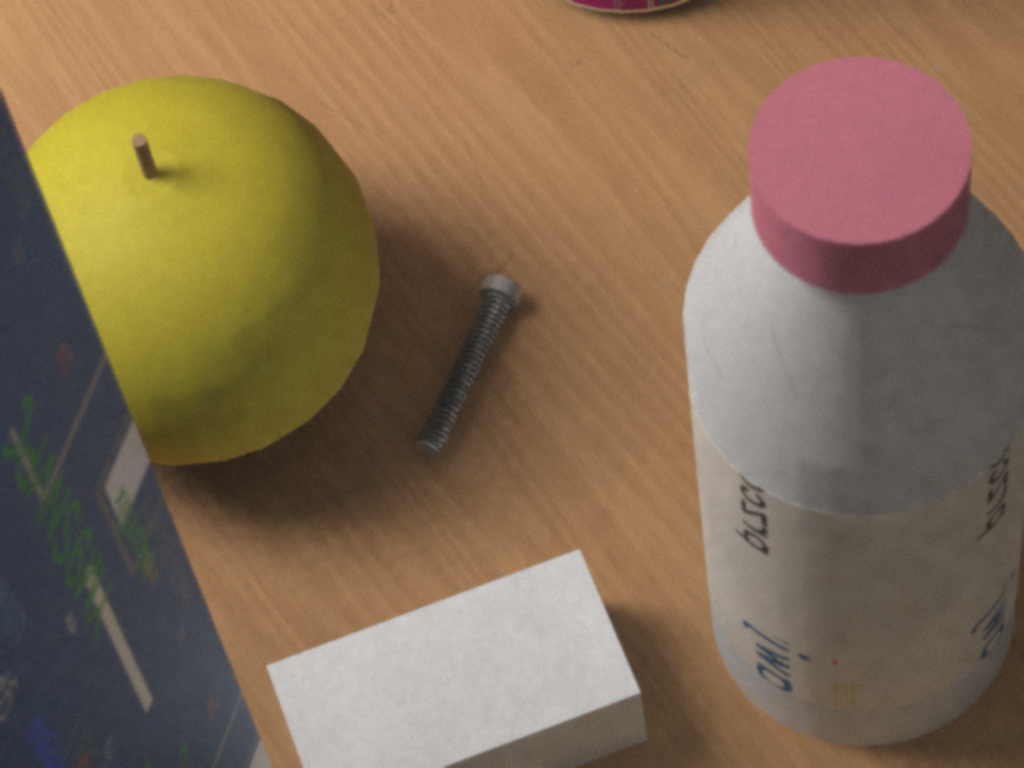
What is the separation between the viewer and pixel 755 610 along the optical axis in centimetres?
53.4

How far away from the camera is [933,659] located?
538 millimetres

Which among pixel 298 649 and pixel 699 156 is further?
pixel 699 156

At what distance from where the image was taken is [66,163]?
0.564 m

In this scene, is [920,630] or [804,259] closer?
[804,259]

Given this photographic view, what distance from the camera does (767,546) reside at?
0.509 meters

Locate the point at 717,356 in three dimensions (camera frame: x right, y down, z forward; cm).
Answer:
(2.9, -0.4, 48.2)

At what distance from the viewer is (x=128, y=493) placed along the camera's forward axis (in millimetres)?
441

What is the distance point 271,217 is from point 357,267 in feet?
0.068

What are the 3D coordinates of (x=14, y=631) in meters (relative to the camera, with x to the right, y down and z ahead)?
(-0.061, 0.030, 0.412)

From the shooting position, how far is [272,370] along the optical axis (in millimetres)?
562

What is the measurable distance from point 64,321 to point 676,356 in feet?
0.707

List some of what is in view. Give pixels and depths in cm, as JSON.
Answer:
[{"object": "bolt", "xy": [469, 360], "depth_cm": 60.1}, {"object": "bottle", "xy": [860, 410], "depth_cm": 47.1}]

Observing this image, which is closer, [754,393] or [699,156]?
[754,393]

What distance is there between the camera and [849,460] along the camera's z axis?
47.7 cm

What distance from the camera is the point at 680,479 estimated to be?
1.940 ft

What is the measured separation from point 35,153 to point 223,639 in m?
0.090

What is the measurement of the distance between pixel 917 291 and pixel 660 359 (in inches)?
5.73
